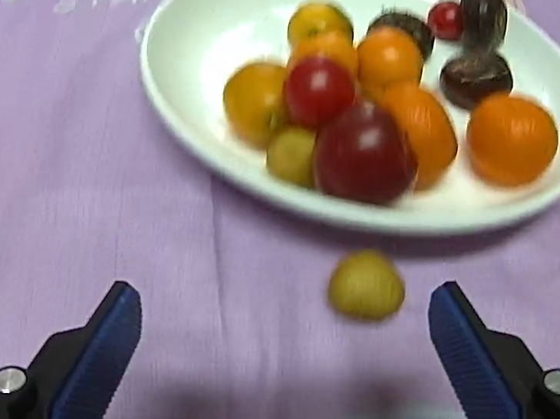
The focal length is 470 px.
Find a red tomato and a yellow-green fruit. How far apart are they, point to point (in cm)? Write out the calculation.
Red tomato: pixel (319, 86), depth ~ 17.8 cm
Yellow-green fruit: pixel (366, 286), depth ~ 15.9 cm
Gap in the image plane ~ 7.4 cm
Depth gap = 17.8 - 15.9 = 1.9 cm
Distance = sqrt(gap in the image plane**2 + depth gap**2) = sqrt(7.4**2 + 1.9**2) = 7.6 cm
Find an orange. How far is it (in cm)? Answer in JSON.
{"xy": [511, 131], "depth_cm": 19.2}
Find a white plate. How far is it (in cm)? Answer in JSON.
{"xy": [225, 21], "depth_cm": 29.0}
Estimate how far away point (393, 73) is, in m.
0.227
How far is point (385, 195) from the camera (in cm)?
16.2
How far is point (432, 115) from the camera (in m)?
0.187
